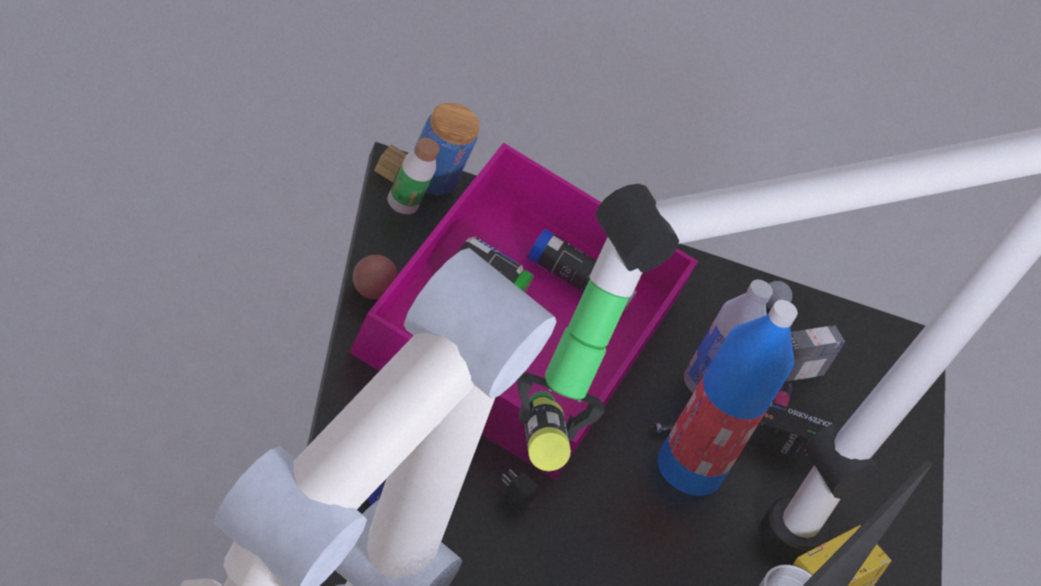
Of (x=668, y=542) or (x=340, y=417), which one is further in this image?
(x=668, y=542)

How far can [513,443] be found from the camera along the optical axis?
151.35 inches

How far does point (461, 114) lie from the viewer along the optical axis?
4.061 meters

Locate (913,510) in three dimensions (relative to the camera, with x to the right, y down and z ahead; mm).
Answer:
(506, 280, 4025)

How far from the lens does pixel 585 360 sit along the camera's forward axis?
3.340 meters

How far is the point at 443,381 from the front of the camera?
9.830 feet

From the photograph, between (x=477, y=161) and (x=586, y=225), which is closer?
(x=586, y=225)

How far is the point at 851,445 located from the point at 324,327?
1.479 m

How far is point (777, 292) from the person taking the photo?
13.637 ft

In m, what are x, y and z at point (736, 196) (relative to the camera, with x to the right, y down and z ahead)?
(0.230, -0.103, 3.327)

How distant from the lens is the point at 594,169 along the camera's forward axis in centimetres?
552.1

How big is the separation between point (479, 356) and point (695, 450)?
920mm

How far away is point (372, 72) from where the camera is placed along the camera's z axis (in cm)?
549.1

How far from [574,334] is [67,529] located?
1.492 meters

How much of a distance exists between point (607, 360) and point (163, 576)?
0.936m

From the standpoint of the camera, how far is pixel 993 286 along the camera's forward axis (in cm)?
358.5

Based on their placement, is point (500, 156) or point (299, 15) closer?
point (500, 156)
